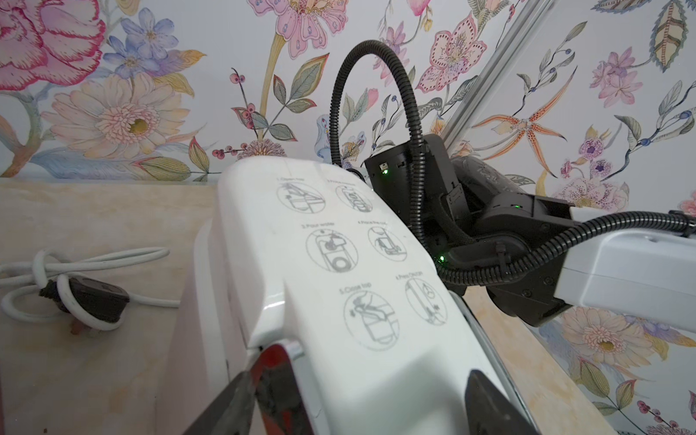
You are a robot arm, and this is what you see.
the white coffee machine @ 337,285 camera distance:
4.3 in.
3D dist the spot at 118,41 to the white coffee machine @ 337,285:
15.0 in.
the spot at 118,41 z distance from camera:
12.9 in.
